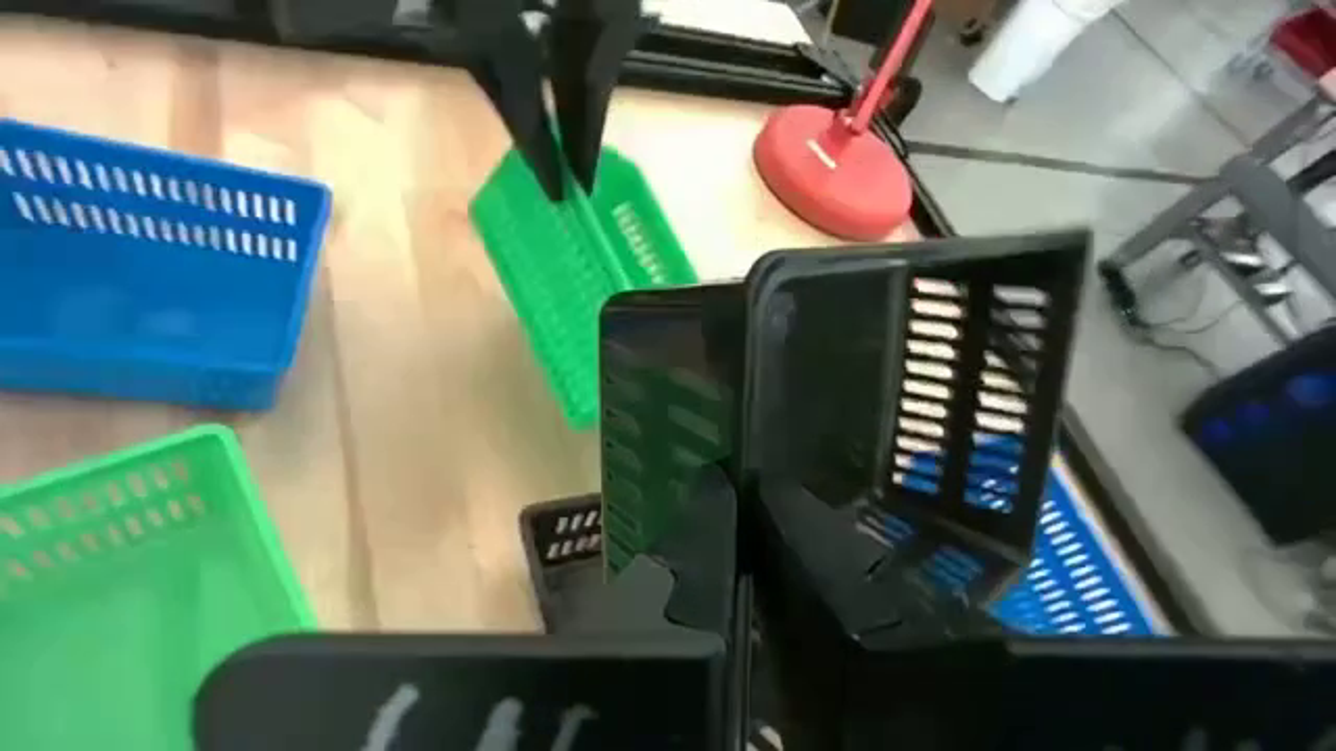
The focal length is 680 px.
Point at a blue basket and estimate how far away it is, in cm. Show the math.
Position in the image: (159, 240)
Edge pixels: (119, 397), (167, 153)
Size in pixels = √((167 - 119)² + (397 - 153)²) = 249 px
Physical size ≈ 11.4 cm
Depth = focal length × physical size / size in pixels = 680 × 11.4 / 249 = 31.1 cm
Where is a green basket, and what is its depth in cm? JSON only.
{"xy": [581, 249], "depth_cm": 29.5}
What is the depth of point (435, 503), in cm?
32.2
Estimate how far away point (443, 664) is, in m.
0.034
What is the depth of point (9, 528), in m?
0.226
